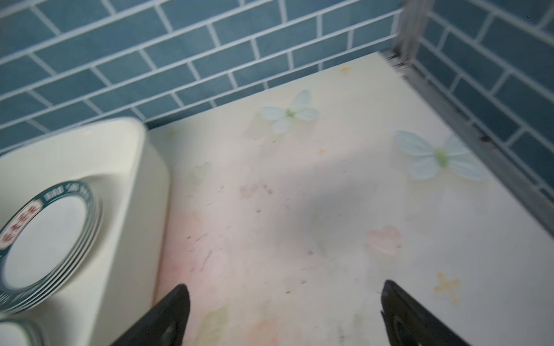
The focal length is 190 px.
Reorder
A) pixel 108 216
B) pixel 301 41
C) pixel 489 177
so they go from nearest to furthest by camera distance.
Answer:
pixel 489 177
pixel 108 216
pixel 301 41

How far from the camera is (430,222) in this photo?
0.23 metres

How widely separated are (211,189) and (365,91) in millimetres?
319

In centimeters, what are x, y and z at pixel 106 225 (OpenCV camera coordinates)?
(-28.6, 6.9, 31.6)

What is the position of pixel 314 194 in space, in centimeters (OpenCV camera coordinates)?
(4.7, 1.9, 27.7)

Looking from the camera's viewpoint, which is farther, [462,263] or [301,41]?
[301,41]

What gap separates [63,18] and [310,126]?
1.311 feet

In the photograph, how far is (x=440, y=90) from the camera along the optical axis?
0.38 metres

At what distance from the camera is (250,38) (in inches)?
14.06

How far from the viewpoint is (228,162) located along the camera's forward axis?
335 millimetres

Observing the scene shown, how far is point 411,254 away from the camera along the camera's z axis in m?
0.22

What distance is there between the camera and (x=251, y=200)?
0.29 m

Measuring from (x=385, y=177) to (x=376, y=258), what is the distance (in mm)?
105

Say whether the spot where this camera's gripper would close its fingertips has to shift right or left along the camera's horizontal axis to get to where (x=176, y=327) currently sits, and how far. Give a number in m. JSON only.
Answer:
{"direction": "left", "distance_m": 0.043}

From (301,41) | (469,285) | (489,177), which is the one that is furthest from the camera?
(301,41)

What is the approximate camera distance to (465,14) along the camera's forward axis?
30.5 cm

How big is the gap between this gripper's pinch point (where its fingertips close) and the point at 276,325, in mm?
152

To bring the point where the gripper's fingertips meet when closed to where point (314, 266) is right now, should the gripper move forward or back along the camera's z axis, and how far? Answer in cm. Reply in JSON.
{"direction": "forward", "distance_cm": 13.8}

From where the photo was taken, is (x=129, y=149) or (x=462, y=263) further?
(x=129, y=149)

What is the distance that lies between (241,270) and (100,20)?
0.41 metres

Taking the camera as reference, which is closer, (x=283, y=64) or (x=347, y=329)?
(x=347, y=329)

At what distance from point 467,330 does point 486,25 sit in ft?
1.24

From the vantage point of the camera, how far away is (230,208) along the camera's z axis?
290 mm

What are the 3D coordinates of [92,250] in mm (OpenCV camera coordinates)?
(-290, 100, 297)

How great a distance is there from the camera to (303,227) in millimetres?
257

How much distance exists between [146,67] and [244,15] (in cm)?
20.1

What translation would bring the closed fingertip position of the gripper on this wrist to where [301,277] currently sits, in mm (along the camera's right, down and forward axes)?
(24, 57, 135)
